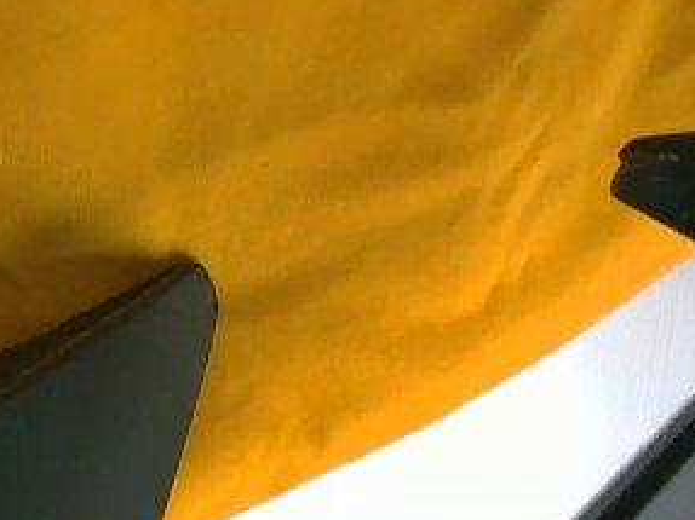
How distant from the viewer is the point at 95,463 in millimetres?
118

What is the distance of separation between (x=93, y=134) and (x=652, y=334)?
21.3 centimetres

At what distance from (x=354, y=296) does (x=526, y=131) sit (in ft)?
0.160

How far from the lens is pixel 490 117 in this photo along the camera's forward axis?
0.178 m

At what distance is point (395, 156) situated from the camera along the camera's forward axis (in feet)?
0.548

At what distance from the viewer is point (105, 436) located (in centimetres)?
12.0

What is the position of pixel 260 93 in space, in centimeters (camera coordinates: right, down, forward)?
(-1.3, -2.4, 14.0)

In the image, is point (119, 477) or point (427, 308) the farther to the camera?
point (427, 308)

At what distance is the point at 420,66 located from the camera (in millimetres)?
160

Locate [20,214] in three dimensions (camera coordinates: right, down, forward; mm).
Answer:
(-40, -6, 122)

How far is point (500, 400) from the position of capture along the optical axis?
0.784 ft

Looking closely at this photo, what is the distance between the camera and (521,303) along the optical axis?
0.219m

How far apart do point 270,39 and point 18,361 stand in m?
0.055

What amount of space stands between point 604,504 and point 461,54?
21.6cm

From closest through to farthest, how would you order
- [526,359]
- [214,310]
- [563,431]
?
[214,310] → [526,359] → [563,431]

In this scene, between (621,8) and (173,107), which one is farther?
(621,8)

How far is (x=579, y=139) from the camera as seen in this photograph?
0.203 m

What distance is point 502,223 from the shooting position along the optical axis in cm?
19.8

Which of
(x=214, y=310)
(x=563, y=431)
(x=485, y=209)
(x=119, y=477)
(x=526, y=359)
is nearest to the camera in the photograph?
(x=119, y=477)

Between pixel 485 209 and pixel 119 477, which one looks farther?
pixel 485 209

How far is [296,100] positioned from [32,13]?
0.044m

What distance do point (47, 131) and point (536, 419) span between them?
0.174 meters

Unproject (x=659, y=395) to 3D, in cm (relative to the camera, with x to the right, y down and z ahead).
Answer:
(10.5, 4.7, 31.7)
